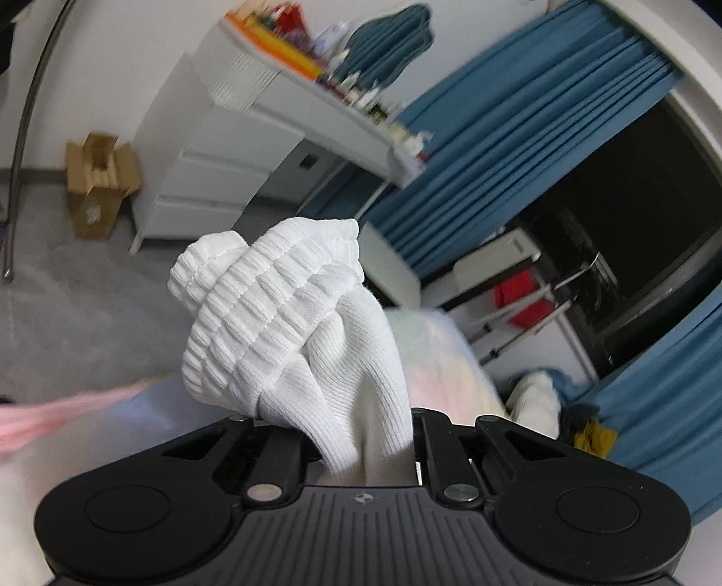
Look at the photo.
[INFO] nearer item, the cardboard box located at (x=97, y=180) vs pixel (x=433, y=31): cardboard box located at (x=97, y=180)
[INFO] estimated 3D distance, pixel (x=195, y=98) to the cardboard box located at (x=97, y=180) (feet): 1.4
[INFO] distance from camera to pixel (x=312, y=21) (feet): 3.1
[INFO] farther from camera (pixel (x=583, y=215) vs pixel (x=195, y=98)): pixel (x=583, y=215)
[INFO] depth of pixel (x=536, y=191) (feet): 5.0
